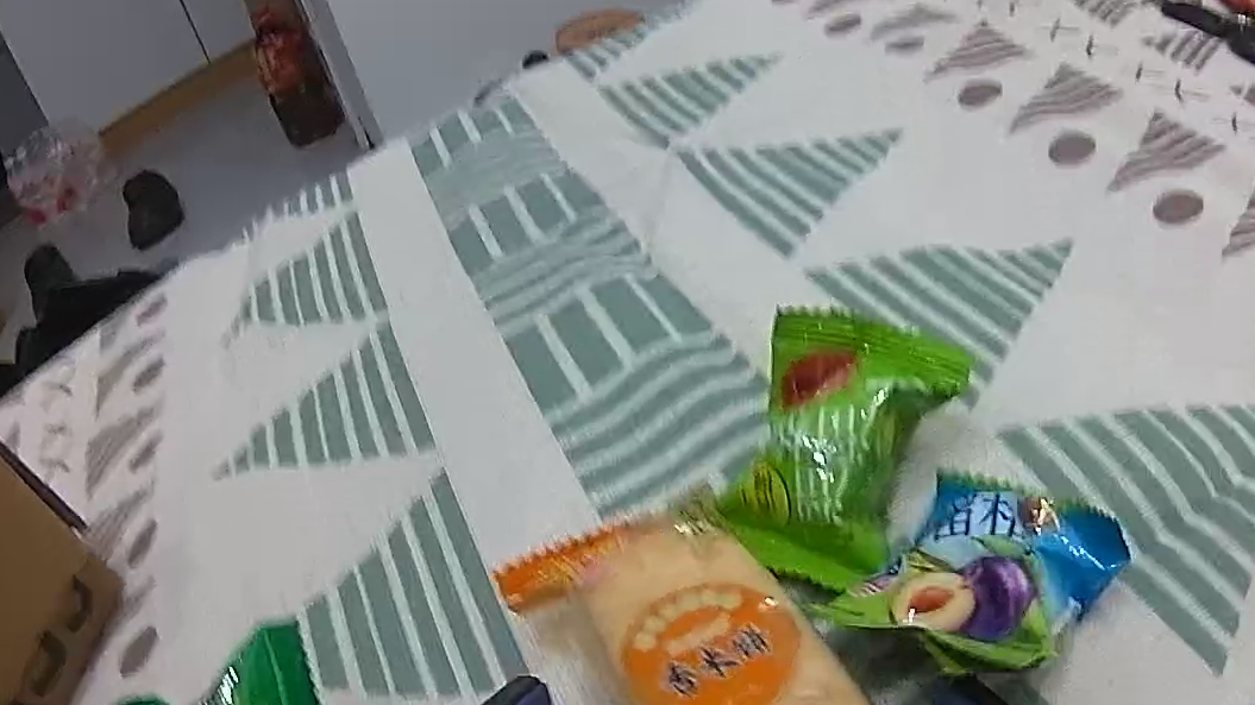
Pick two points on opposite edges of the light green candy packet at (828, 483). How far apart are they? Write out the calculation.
Actual size ≈ 5.8 cm
Edge pixels: (796, 581), (882, 321)
Size in the image = √((882 - 796)² + (581 - 321)²) = 274 px
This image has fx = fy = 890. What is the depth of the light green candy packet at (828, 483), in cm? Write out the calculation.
Depth = focal length · actual size / size in the image = 890 · 5.8 / 274 = 18.8 cm
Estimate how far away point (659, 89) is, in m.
0.340
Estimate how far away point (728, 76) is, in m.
0.336
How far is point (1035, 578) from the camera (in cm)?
14.8
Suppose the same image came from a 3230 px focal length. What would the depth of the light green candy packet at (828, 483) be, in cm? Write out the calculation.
Depth = focal length · actual size / size in the image = 3230 · 5.8 / 274 = 68.4 cm
